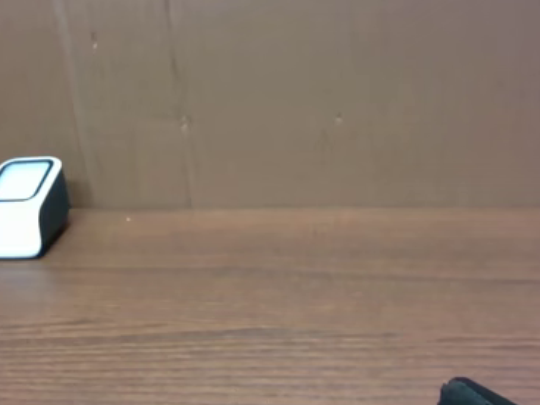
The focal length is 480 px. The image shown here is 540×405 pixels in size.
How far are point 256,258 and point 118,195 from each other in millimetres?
258

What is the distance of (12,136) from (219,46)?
0.33m

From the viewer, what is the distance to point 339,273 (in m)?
0.49

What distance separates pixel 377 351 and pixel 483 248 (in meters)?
0.21

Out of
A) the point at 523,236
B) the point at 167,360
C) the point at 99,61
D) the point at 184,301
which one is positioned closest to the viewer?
the point at 167,360

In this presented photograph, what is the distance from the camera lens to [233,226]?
597 mm

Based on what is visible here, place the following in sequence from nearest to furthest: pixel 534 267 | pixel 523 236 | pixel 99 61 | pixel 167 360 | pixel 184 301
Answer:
pixel 167 360 → pixel 184 301 → pixel 534 267 → pixel 523 236 → pixel 99 61

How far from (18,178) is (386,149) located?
454 millimetres

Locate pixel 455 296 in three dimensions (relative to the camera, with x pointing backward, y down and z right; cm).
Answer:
(-44.3, 8.4, 16.3)

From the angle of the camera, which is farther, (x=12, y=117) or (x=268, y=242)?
(x=12, y=117)

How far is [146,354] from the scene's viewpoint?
0.38 metres

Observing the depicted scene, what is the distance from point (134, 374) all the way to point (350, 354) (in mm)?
168

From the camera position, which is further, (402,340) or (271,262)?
(271,262)

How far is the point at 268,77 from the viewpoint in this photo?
1.915 ft

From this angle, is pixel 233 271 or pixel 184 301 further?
pixel 233 271

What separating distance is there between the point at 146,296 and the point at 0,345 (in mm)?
137

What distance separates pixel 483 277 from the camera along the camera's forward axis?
47.1cm

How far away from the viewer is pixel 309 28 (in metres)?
0.56

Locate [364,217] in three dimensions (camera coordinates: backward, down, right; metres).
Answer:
(-0.606, 0.019, 0.114)

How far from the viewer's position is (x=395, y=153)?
609 millimetres

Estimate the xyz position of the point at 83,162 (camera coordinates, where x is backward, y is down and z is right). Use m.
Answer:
(-0.648, -0.056, -0.263)

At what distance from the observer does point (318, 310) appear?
430mm

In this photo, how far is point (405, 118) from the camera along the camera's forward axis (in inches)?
23.25
